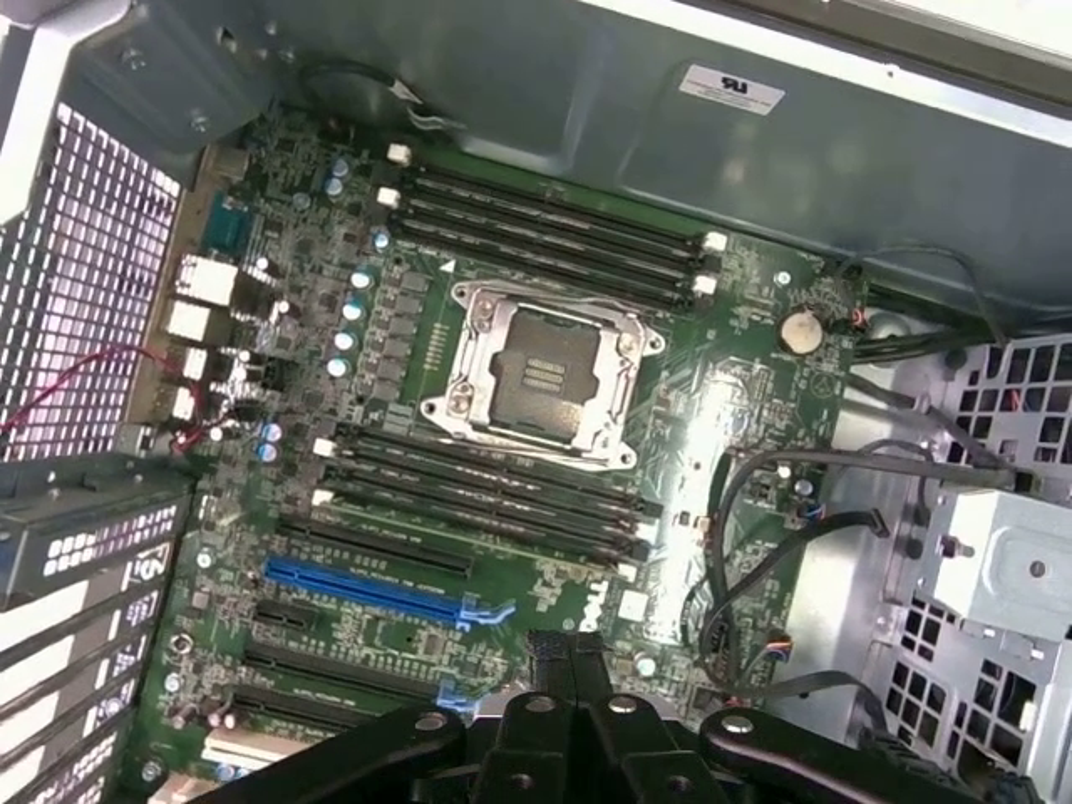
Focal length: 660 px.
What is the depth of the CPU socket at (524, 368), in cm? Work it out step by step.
Physical size ≈ 8.4 cm
Edge pixels: (456, 351), (632, 395)
Apparent size = sqrt((632 - 456)^2 + (395 - 351)^2) = 181 px
Depth = focal length * physical size / apparent size = 660 * 8.4 / 181 = 30.6 cm
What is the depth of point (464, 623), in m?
0.294
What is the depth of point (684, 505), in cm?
31.4
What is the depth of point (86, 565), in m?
0.230
